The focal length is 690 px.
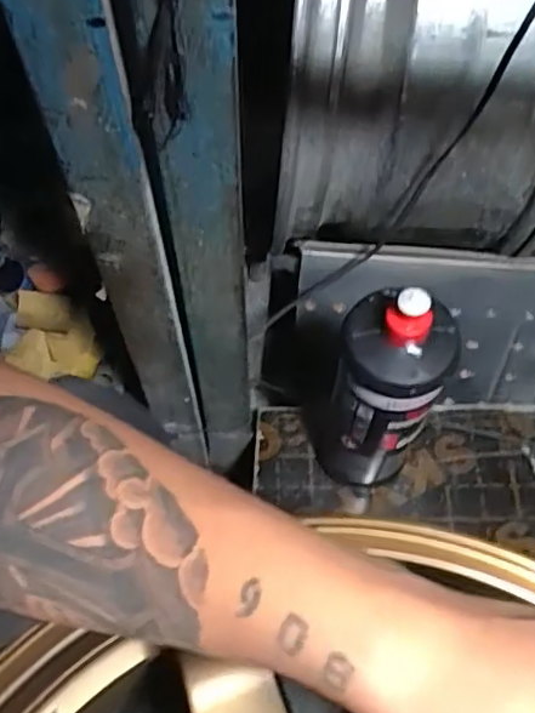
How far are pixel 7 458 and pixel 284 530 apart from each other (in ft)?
0.337

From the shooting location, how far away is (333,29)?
53.9 cm

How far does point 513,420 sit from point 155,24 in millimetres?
545

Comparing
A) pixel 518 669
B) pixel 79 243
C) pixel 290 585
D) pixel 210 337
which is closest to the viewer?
pixel 518 669

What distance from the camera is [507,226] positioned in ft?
2.180

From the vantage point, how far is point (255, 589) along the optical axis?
21.2 centimetres

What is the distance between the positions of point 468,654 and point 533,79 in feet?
1.685

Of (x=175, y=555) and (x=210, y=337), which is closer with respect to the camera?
(x=175, y=555)

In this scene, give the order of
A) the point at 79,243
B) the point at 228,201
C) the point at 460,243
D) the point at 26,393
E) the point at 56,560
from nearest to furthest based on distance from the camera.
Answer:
1. the point at 56,560
2. the point at 26,393
3. the point at 228,201
4. the point at 460,243
5. the point at 79,243

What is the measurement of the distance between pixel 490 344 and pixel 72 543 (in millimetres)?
628

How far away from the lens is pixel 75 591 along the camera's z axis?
240 millimetres

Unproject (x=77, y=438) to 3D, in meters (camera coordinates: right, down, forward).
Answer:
(-0.070, 0.030, 0.250)

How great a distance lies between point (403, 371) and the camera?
47.1cm

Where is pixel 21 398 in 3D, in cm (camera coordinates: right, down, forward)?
(-9.5, 1.6, 26.1)

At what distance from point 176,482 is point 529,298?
57.5 centimetres

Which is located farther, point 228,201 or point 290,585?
point 228,201

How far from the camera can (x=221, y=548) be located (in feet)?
0.729

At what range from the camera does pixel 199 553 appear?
223mm

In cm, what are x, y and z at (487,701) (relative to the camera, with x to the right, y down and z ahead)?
(5.7, 8.9, 18.2)

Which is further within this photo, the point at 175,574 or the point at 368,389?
the point at 368,389

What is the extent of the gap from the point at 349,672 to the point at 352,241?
1.772 ft

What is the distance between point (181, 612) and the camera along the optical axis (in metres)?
0.227

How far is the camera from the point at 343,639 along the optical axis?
199mm
